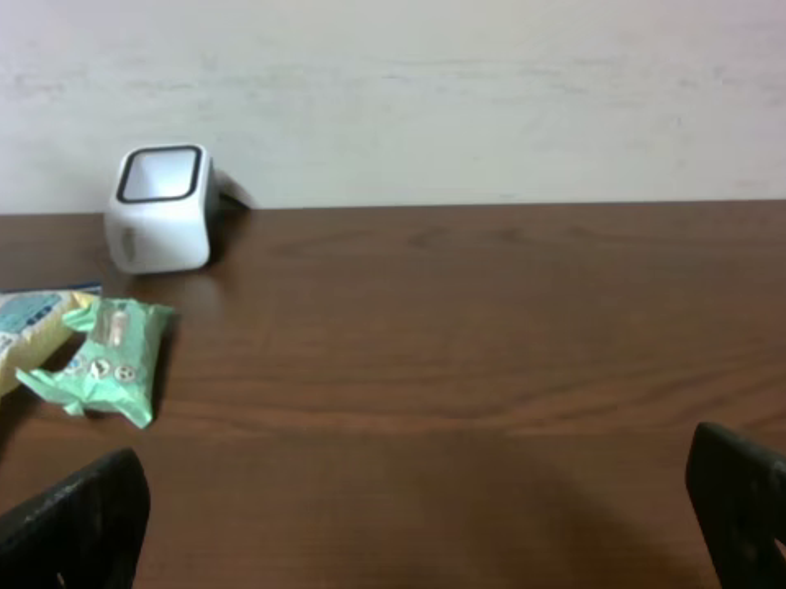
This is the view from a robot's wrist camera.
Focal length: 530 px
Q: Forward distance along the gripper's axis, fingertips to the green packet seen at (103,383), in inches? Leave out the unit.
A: 7.8
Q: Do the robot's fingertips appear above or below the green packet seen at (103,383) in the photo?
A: below
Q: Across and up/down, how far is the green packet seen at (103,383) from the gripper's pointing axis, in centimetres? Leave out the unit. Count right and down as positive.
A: -18.5, 11.5
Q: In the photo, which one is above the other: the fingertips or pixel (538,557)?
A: the fingertips
